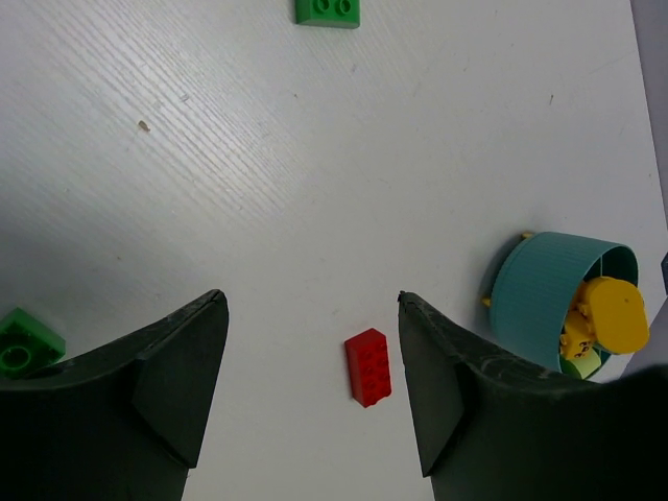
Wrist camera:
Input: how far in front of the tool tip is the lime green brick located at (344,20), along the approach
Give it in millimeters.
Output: 205
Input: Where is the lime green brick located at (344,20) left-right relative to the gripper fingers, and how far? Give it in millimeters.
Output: 16 right
